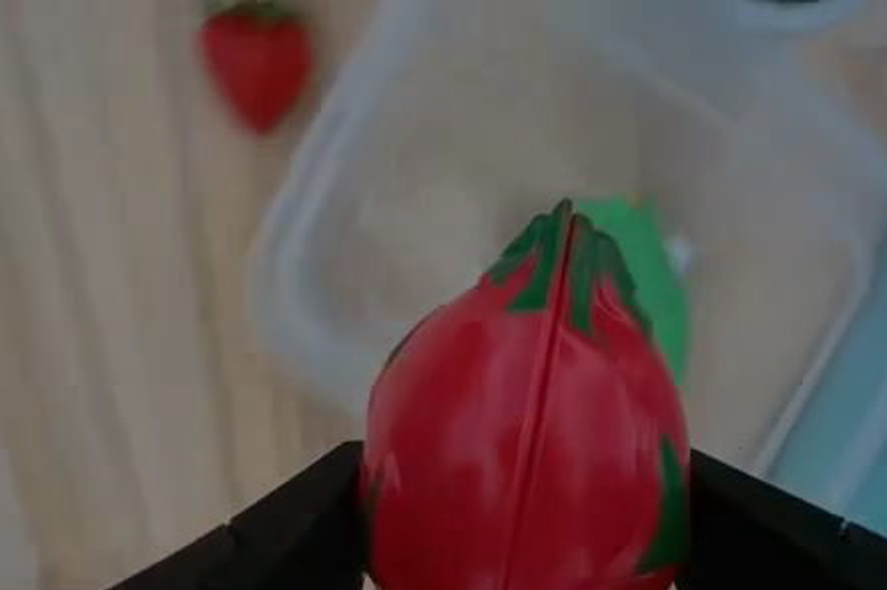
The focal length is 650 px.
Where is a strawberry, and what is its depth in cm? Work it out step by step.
Location: (255, 41)
Edge pixels: (214, 83), (309, 44)
Apparent size = √((309 - 214)² + (83 - 44)²) = 103 px
Real size ≈ 3.0 cm
Depth = focal length · real size / apparent size = 650 · 3.0 / 103 = 18.9 cm
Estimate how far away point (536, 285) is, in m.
0.081
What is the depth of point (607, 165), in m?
0.233
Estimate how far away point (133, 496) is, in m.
0.206
